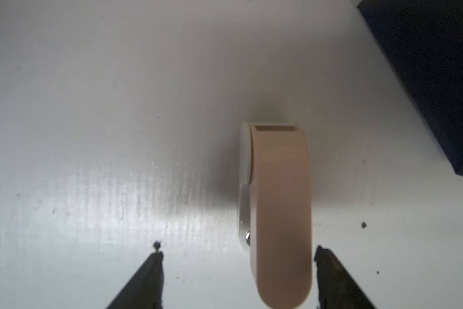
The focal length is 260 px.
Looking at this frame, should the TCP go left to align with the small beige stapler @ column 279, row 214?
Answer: No.
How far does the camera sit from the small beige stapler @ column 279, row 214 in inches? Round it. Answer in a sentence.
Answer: The distance from the camera to the small beige stapler @ column 279, row 214 is 4 inches.
